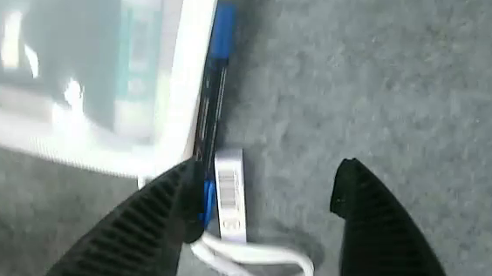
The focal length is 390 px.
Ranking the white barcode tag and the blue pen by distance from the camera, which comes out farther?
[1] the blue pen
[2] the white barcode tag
[2]
